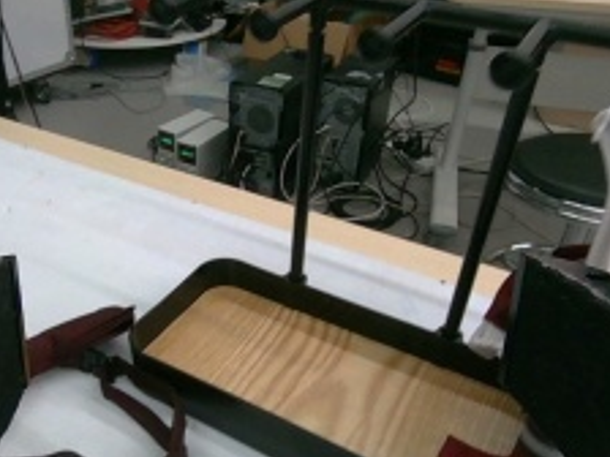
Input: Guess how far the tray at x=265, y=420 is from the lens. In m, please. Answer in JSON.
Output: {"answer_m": 0.265}
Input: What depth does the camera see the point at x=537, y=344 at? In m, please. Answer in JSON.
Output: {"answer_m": 0.099}
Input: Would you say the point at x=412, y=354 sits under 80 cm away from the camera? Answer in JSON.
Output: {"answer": true}
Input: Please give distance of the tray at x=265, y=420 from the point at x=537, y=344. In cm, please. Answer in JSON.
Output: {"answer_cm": 18.7}
